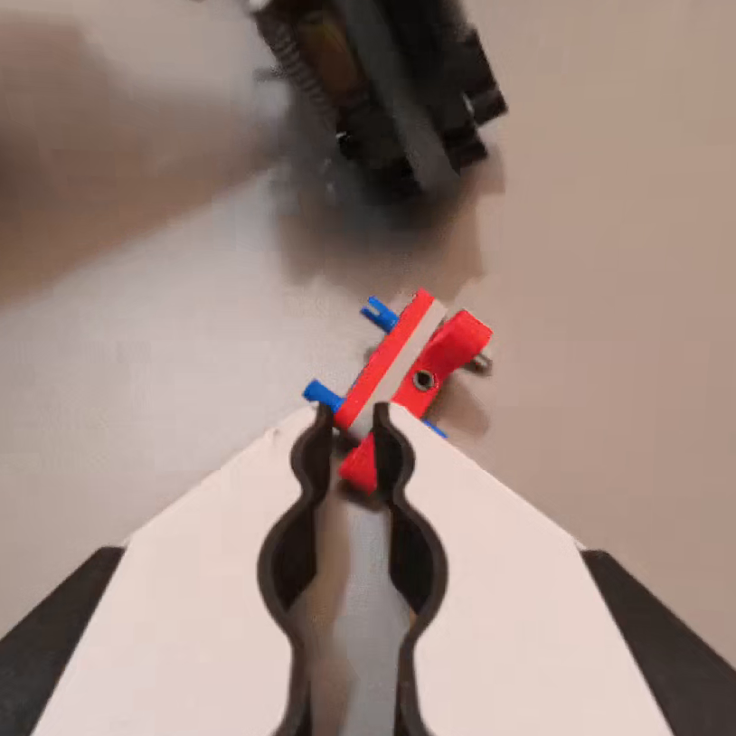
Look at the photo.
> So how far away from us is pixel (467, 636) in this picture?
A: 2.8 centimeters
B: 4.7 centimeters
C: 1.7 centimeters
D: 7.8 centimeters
D
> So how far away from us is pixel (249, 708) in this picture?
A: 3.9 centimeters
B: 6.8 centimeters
B
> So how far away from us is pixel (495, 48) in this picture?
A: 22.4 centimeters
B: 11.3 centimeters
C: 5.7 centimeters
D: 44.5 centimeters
A
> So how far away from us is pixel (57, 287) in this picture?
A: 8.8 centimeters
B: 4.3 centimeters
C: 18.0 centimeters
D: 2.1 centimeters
C
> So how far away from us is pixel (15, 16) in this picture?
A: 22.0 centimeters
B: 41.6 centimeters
A
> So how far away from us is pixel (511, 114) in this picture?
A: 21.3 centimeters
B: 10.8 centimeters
A
